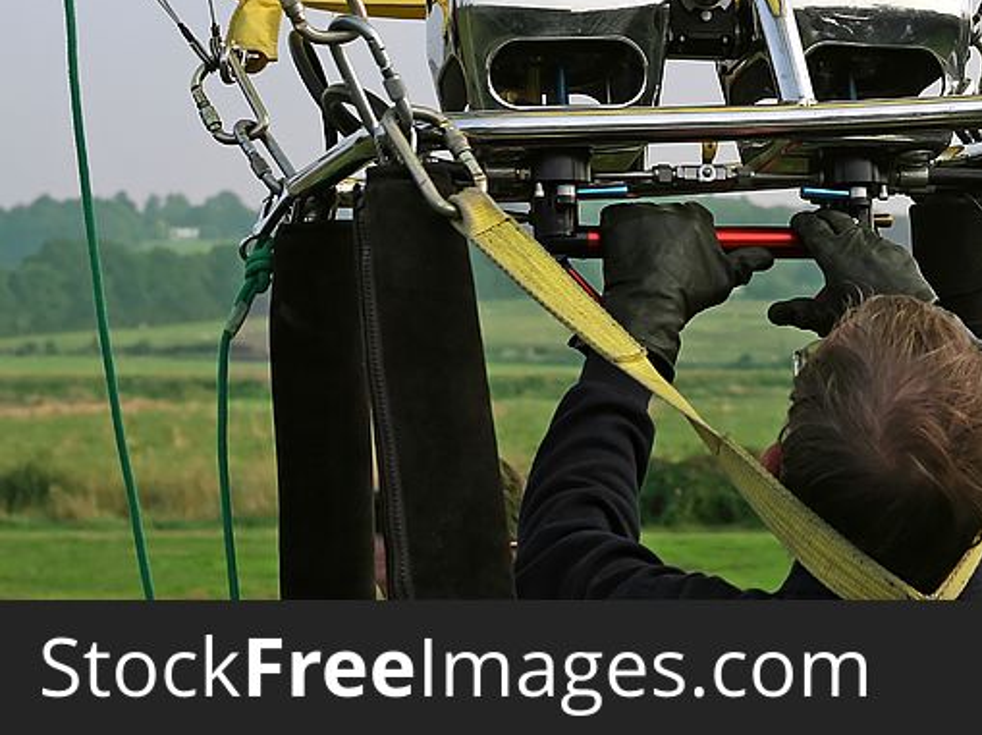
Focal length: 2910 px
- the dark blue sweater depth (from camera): 1.82 m
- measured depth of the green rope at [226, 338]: 2.38 m
